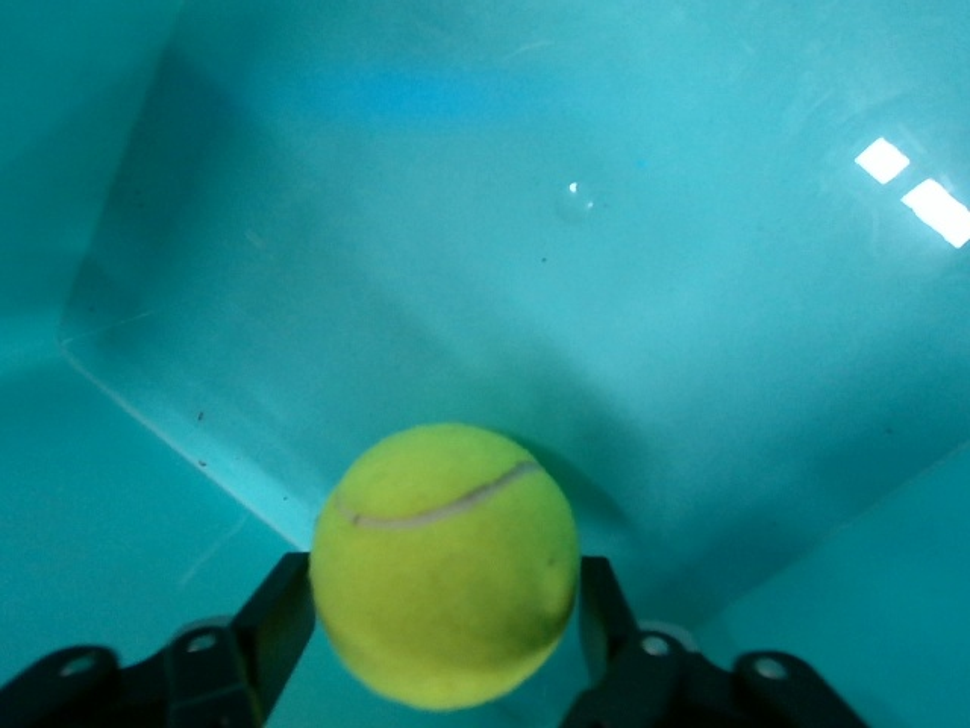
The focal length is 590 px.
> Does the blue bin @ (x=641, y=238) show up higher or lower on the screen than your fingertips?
Higher
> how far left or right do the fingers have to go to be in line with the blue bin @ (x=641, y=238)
4.8 cm right
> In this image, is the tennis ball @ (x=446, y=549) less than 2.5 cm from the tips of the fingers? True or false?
False
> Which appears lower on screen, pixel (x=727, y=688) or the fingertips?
Pixel (x=727, y=688)
